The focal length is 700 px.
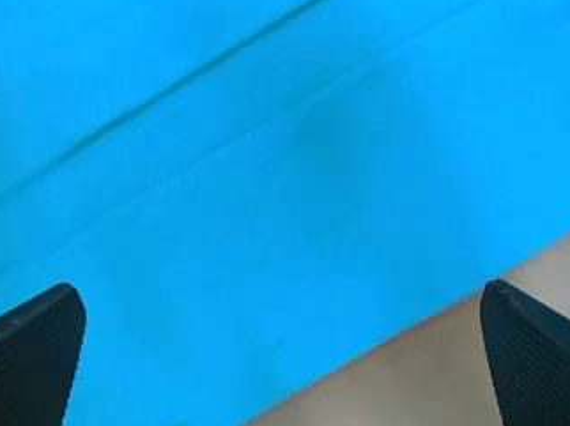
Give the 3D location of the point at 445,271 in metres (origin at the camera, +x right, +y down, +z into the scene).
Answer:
(0.063, 0.023, 0.271)

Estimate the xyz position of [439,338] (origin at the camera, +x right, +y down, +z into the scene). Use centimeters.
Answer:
(6.2, 5.0, 27.5)

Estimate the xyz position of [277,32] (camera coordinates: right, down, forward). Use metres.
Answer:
(-0.003, -0.072, 0.279)

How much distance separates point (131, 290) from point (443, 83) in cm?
15.3

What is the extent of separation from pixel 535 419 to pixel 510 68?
17.8 cm

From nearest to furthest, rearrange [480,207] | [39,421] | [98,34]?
[39,421] → [480,207] → [98,34]

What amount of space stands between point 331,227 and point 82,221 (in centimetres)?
10.6

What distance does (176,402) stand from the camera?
0.293 metres

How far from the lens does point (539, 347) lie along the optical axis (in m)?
0.112

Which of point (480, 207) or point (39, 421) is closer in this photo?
point (39, 421)

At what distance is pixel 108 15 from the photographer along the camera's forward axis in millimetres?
289

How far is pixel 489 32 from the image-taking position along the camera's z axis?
0.263 metres

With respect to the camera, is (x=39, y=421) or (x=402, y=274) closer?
(x=39, y=421)

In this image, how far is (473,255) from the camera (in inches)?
10.58

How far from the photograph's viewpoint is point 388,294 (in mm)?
276

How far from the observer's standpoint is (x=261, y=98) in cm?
28.1

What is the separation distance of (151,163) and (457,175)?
12.5 cm

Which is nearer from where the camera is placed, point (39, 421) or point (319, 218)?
point (39, 421)

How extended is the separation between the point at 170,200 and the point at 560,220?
0.155 metres

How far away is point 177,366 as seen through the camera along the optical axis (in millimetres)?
292

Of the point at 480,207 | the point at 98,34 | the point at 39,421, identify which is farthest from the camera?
the point at 98,34

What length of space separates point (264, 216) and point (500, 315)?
15.7cm

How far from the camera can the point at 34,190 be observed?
30.0cm
